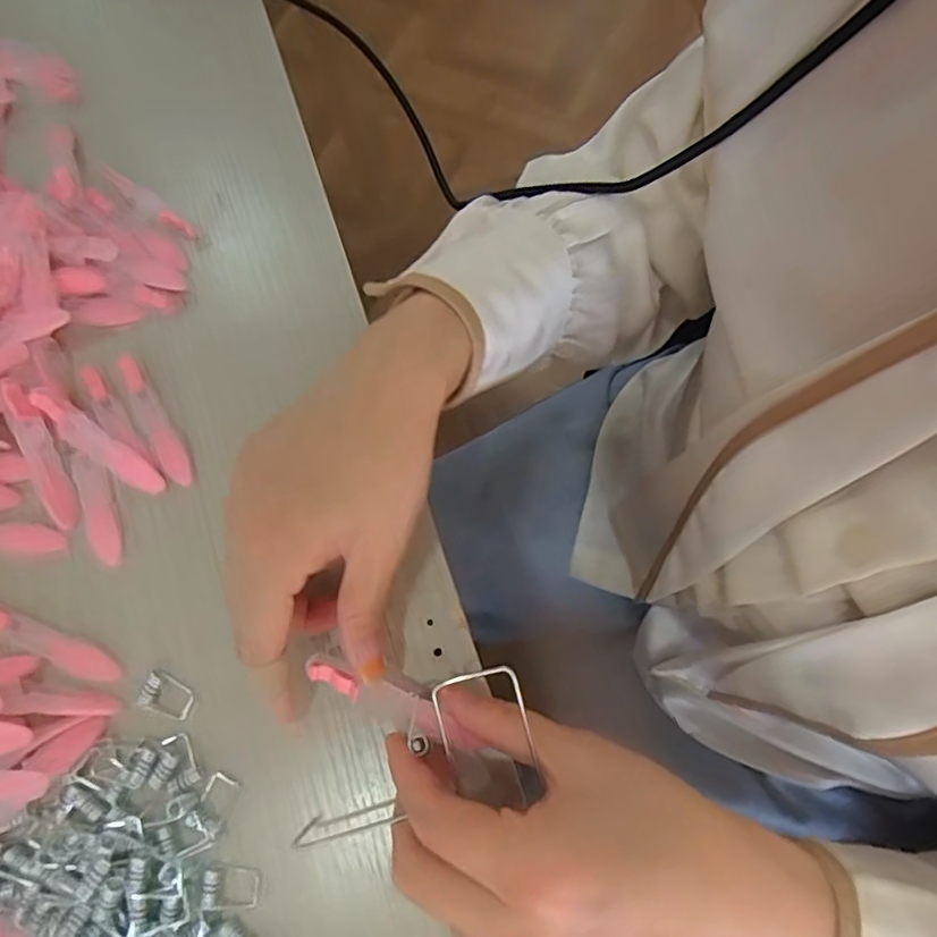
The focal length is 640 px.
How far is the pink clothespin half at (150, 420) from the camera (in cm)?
31.9
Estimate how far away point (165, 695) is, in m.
0.277
